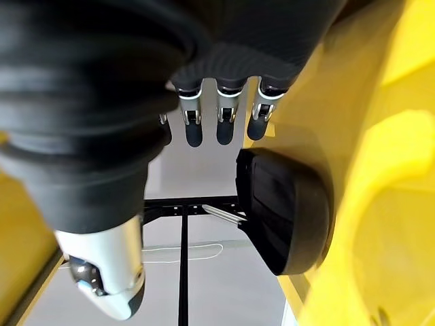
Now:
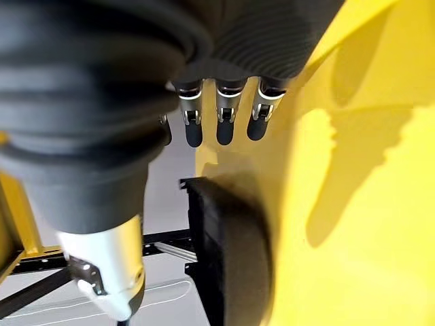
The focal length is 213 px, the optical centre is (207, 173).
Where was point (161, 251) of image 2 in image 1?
[207, 213]
